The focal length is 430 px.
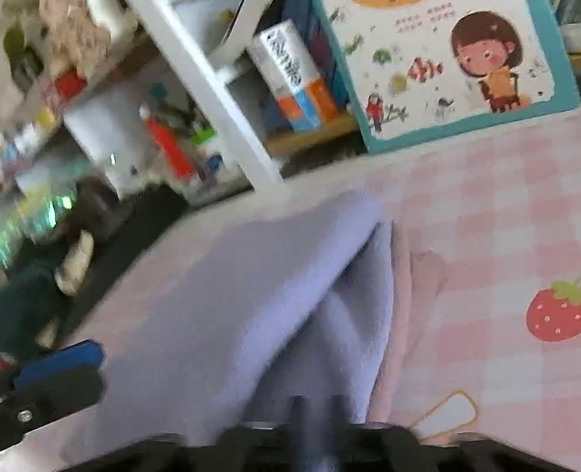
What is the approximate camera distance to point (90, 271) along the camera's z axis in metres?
0.628

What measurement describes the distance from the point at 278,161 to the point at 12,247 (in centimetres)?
49.6

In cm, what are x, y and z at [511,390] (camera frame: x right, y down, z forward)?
(9.5, 6.4, 16.0)

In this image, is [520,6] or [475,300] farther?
[520,6]

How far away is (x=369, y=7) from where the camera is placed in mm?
424

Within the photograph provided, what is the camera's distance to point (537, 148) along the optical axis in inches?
12.40

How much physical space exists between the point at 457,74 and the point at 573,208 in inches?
8.73

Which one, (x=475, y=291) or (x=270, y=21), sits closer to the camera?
(x=475, y=291)

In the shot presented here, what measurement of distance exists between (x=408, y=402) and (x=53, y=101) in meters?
0.898

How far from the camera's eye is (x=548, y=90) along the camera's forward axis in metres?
0.350

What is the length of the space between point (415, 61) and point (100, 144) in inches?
27.17

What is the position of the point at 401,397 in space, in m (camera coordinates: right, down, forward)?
(0.053, 0.076, 0.191)

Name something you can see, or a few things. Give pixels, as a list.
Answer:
- cloth (234, 315)

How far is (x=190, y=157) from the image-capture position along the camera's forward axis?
708 millimetres

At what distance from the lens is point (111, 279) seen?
62.2 centimetres

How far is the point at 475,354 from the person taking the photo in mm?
188

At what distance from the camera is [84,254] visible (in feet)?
2.092

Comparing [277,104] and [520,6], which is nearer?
[520,6]
